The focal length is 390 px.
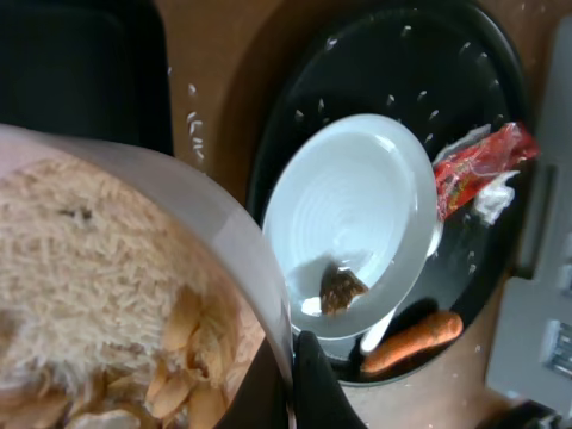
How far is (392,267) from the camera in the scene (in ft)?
1.210

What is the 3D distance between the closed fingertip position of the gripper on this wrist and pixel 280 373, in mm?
23

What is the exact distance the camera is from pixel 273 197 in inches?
10.92

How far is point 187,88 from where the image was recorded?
9.76 inches

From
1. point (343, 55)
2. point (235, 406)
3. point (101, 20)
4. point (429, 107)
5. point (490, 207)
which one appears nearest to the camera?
point (235, 406)

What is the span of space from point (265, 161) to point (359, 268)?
0.138 meters

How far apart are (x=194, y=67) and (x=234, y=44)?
0.032 metres

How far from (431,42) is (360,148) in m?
0.120

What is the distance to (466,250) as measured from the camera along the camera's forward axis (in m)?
0.428

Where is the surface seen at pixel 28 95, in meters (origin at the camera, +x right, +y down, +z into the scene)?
(-0.136, -0.063, 0.205)

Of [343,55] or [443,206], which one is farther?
[443,206]

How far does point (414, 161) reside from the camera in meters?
0.342

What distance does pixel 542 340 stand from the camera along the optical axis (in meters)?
0.467

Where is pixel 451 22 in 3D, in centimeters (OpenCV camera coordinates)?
(14.7, -17.2, 34.0)

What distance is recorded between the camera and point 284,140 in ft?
0.934

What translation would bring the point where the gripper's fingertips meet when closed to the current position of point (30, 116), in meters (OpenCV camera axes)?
(-0.137, -0.086, 0.112)

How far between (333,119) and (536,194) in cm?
33.8

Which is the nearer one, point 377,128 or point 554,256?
point 377,128

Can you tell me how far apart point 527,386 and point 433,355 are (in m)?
0.177

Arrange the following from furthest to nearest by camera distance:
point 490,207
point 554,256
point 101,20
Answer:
point 554,256, point 490,207, point 101,20

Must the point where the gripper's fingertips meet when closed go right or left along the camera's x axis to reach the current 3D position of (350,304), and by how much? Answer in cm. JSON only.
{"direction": "right", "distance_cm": 5.8}

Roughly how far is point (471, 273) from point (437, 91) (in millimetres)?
215

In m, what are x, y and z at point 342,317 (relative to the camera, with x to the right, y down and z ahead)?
(0.051, 0.093, 0.348)

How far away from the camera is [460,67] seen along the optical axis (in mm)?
363

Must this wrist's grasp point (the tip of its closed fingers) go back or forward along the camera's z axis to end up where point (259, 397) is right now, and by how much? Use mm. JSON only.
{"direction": "back", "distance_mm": 32}

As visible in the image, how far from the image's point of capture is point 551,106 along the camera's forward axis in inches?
17.73
